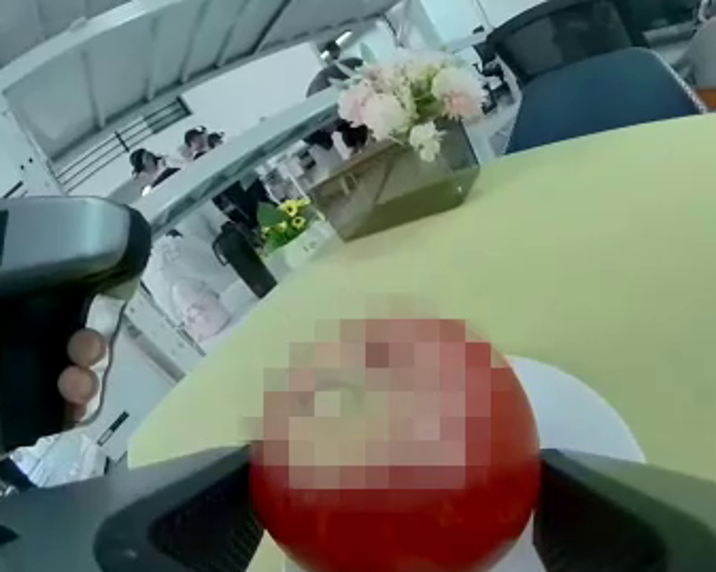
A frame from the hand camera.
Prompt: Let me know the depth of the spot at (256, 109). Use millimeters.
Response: 4899

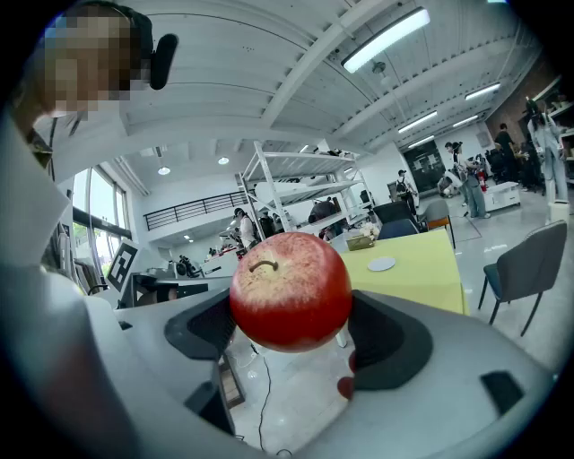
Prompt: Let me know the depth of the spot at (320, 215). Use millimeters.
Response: 2857

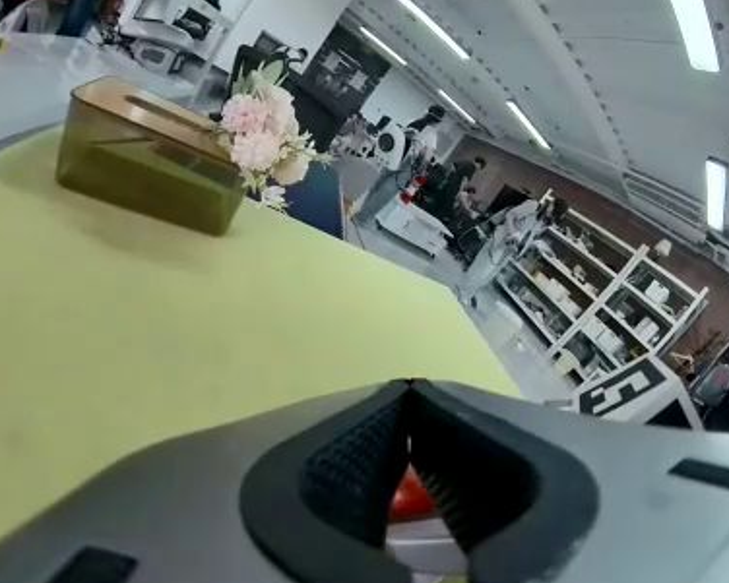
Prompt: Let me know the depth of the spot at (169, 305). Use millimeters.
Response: 239

